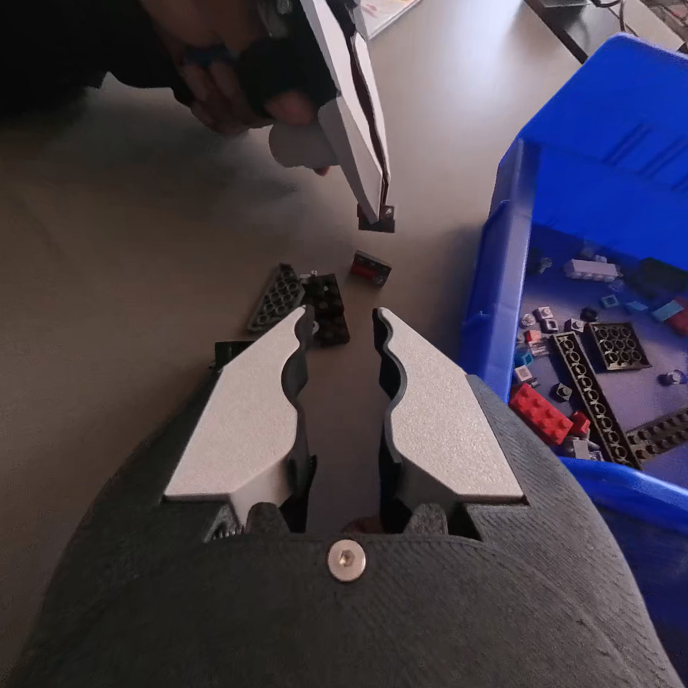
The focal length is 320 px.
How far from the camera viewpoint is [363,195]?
0.592 ft

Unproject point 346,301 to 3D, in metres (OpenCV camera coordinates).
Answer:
(0.002, -0.026, 0.199)

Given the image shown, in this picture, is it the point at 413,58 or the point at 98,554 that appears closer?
the point at 98,554

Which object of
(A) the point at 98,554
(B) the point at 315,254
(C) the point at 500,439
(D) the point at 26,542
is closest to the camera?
(A) the point at 98,554

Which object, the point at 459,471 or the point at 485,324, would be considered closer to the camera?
the point at 459,471

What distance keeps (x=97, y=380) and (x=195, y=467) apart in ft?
0.45

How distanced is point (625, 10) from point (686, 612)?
0.61m

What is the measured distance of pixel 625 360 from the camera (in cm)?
20.1

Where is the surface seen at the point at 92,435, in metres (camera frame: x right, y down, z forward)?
(-0.121, 0.044, 0.157)

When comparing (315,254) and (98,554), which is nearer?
(98,554)

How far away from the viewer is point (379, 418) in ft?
0.58

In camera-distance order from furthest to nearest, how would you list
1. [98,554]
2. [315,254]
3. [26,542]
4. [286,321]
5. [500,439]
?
[315,254] → [26,542] → [286,321] → [500,439] → [98,554]

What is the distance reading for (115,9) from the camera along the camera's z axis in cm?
17.3

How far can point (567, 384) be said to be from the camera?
7.64 inches

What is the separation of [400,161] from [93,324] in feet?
0.77

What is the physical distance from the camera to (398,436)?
7.6 centimetres

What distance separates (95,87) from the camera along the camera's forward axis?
234mm

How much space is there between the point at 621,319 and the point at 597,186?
0.09m

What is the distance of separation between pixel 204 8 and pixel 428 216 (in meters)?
0.17

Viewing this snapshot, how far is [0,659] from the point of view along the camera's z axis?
127 mm

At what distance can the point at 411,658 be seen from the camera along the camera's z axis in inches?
1.65

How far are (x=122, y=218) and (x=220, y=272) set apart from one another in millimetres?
72

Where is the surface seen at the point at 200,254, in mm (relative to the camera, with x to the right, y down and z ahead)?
(-88, -55, 198)
